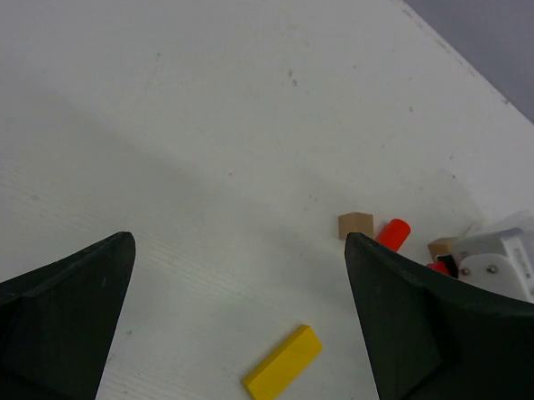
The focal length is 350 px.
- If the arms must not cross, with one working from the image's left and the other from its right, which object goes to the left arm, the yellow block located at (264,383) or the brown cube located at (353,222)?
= the yellow block
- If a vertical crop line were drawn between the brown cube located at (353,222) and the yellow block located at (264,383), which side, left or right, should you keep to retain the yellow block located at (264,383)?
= left
